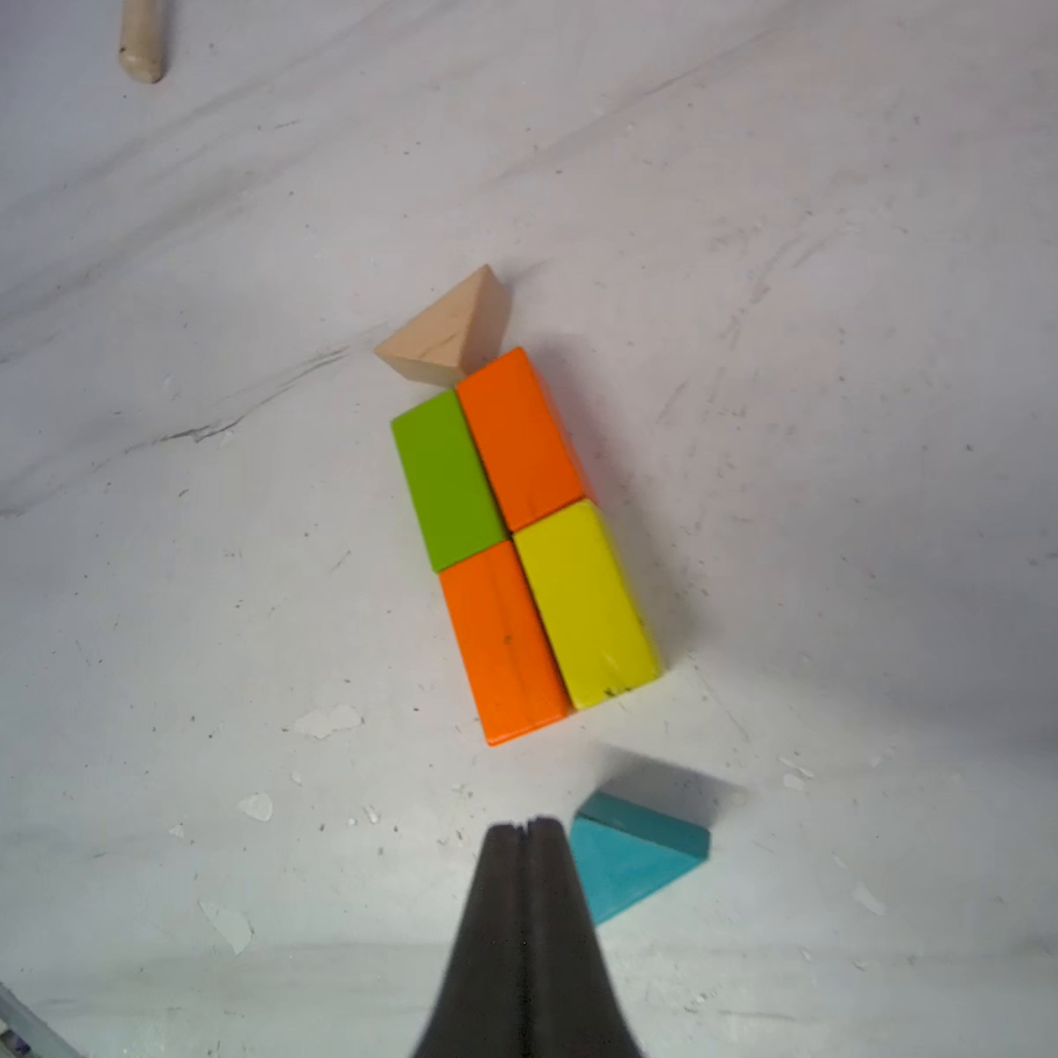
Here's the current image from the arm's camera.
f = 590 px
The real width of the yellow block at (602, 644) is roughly 3.1 centimeters.
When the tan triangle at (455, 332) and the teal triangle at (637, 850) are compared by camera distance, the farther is the tan triangle.
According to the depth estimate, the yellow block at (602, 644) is 19.3 centimeters from the camera.
